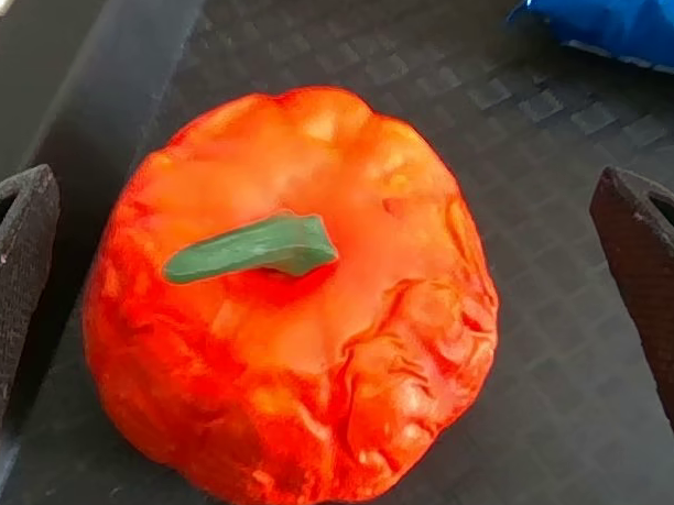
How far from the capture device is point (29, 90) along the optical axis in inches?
7.18

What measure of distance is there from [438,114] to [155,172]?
11.0 centimetres

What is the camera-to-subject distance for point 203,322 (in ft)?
0.39

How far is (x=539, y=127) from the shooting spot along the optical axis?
220 mm

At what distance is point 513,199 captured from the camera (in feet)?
0.68

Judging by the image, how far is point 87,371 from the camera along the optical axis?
16.6 centimetres

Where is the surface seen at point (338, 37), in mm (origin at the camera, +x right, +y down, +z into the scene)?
(0, -70, 230)

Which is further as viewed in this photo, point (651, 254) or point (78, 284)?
point (78, 284)

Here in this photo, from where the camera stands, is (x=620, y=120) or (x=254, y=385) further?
(x=620, y=120)

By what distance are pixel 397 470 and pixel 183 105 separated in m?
0.13

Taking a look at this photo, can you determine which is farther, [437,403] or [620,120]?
[620,120]

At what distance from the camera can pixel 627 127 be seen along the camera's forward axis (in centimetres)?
22.4

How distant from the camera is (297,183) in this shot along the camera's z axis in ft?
0.44

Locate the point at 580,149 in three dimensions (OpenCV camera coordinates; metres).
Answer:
(0.072, -0.031, 0.217)

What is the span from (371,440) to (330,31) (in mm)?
152

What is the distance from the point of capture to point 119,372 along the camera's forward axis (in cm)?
12.6

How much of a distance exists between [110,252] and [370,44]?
13.3cm

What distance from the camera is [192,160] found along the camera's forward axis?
5.29 inches

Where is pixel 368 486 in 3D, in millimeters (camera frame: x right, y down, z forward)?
(5, 40, 127)

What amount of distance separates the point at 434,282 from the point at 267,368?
0.110 ft

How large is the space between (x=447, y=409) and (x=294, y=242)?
4.3 cm
